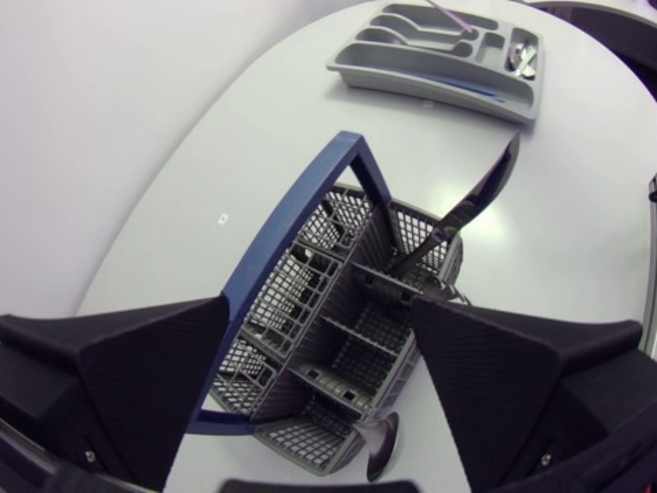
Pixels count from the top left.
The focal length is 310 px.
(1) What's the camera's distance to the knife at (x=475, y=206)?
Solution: 20.2 centimetres
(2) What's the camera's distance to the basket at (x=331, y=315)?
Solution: 26.4 centimetres
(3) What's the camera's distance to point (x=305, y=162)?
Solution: 46.8 centimetres
